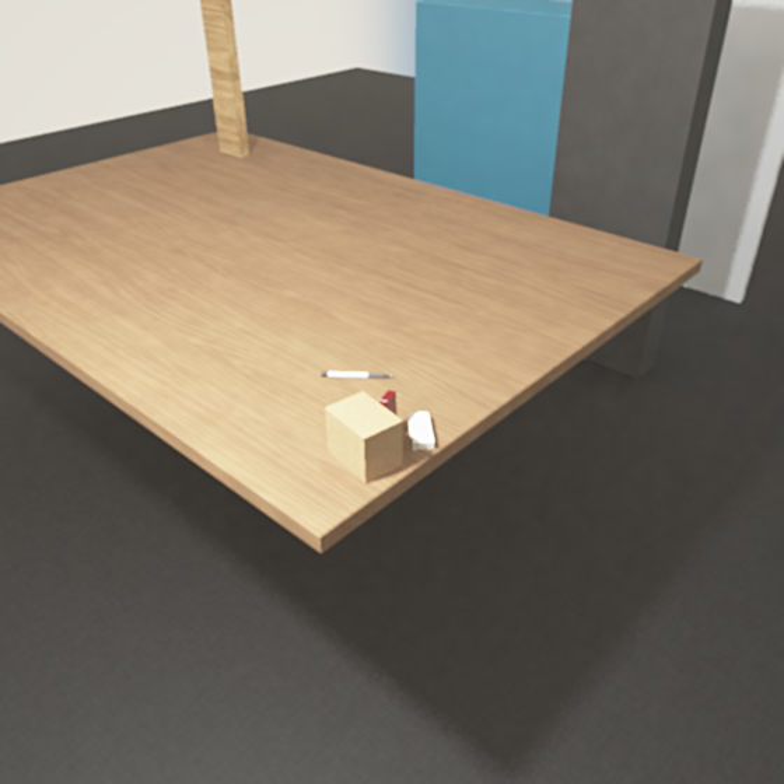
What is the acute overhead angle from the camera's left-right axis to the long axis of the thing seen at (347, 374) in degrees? Roughly 4°.
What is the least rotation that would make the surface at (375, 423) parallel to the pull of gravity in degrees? Roughly 88°.
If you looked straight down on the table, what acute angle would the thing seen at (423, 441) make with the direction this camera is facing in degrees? Roughly 4°.
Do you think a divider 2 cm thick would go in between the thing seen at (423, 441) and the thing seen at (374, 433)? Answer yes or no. Yes.
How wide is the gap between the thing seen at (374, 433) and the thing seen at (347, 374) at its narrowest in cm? Roughly 15 cm.
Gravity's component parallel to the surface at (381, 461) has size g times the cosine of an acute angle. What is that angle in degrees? Roughly 0°.
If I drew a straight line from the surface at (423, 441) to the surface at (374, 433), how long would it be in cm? Roughly 11 cm.
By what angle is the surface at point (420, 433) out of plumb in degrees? Roughly 90°.
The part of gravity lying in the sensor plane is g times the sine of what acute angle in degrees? Roughly 56°.
